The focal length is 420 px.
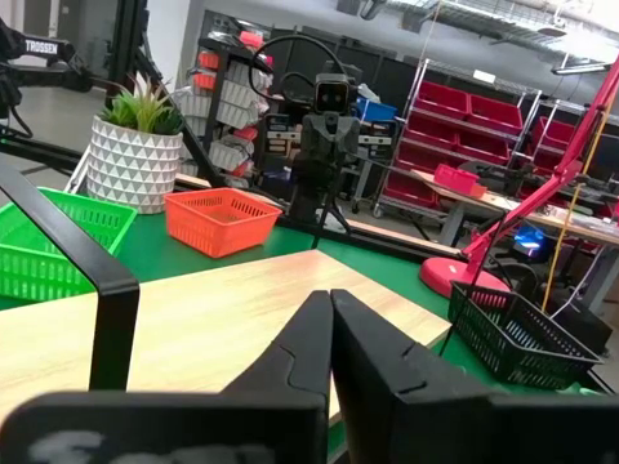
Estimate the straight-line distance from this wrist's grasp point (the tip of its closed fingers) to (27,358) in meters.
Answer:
0.231

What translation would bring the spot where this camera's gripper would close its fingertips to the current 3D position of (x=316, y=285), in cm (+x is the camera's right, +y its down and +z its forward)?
(0.2, 3.9, 34.6)

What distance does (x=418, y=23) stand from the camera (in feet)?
14.282

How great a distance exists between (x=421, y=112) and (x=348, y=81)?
4.158 metres

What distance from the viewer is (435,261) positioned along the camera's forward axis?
71.7 cm

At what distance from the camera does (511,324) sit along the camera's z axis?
589 millimetres

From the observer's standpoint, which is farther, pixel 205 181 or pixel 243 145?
pixel 243 145

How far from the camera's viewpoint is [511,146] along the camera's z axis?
4.604 meters

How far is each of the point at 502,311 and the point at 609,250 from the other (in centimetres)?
296.9

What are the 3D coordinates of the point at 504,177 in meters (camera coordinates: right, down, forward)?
(1.488, -0.419, 3.263)

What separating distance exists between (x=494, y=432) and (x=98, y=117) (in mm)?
654

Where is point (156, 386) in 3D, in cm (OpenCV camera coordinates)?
(-9.7, 9.7, 25.7)

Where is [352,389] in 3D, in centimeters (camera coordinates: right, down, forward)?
(0.8, 3.0, 8.0)

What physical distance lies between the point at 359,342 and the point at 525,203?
719mm

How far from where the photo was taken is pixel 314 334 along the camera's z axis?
0.253 ft

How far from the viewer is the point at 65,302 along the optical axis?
0.307 metres

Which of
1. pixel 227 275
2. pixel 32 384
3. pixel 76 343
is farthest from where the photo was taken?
pixel 227 275

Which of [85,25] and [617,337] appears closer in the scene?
[617,337]

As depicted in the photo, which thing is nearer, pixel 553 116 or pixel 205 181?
pixel 205 181

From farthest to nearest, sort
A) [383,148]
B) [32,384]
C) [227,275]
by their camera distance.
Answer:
[383,148], [227,275], [32,384]

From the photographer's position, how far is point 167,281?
1.229 ft

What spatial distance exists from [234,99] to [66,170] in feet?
6.716

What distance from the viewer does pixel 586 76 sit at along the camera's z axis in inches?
176.30

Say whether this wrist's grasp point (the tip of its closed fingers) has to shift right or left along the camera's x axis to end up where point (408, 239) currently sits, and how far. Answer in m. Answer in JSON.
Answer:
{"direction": "right", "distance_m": 0.191}

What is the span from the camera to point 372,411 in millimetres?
69

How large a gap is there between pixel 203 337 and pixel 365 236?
519mm

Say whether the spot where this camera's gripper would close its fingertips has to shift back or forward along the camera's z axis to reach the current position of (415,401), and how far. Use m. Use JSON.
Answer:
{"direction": "back", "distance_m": 0.055}
